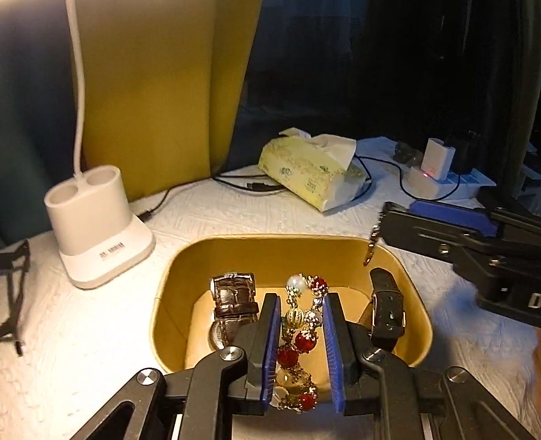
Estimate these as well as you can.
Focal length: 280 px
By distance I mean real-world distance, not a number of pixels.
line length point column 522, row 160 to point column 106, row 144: 109.3 centimeters
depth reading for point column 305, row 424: 13.8 centimeters
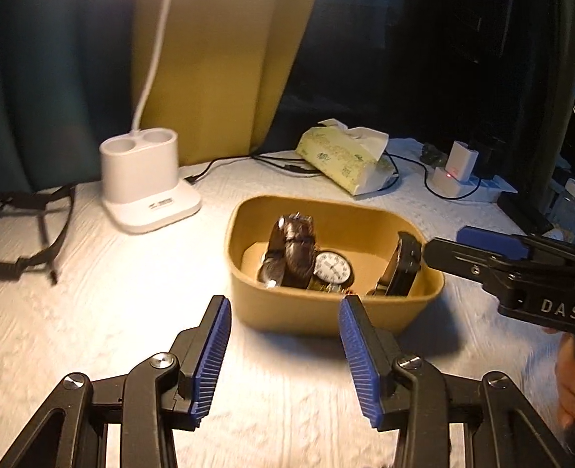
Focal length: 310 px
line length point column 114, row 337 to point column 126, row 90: 29.9 centimeters
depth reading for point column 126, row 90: 32.1 centimeters
